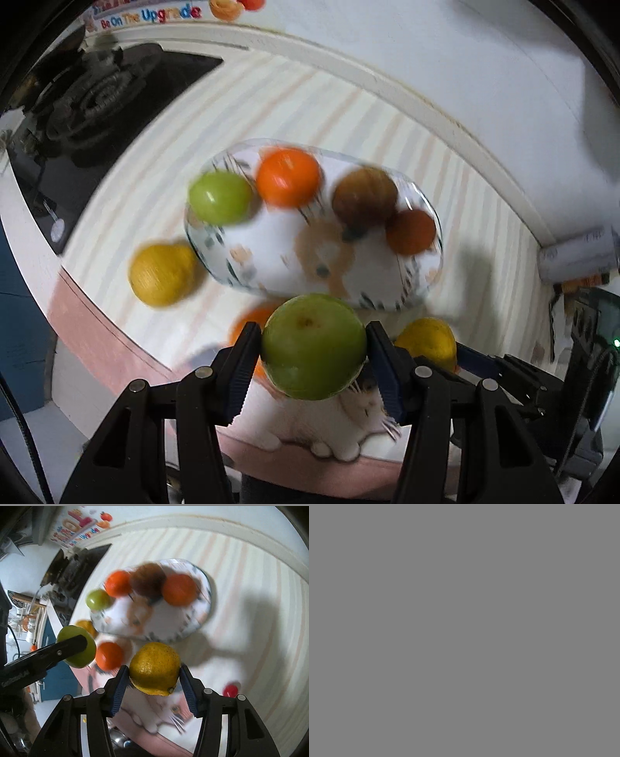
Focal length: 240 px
<question>The round green apple seen at (x=313, y=346) vs the patterned oval tray seen at (x=387, y=286): is the first one nearer the camera? Write 1 for yes and 0 for no.</question>
<answer>1</answer>
<question>the desk seen at (x=445, y=162) or point (x=317, y=166) nearer to camera</question>
<answer>point (x=317, y=166)</answer>
<question>Looking at this photo, what's the depth of point (x=347, y=241)? Use meters. Number only.</question>
<answer>0.25</answer>
<question>does point (x=434, y=334) sit closer to the lens than point (x=498, y=192) does
Write 1 for yes and 0 for no.</question>
<answer>1</answer>
